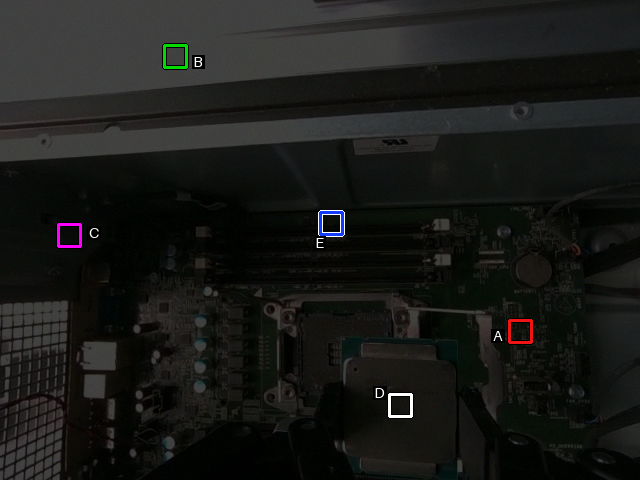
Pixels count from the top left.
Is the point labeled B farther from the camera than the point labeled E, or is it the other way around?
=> The point labeled B.
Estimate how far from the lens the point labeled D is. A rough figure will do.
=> Approximately 15 cm.
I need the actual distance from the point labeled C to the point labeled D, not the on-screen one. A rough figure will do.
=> Approximately 18 cm.
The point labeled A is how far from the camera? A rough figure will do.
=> Approximately 23 cm.
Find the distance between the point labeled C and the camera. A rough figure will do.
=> Approximately 20 cm.
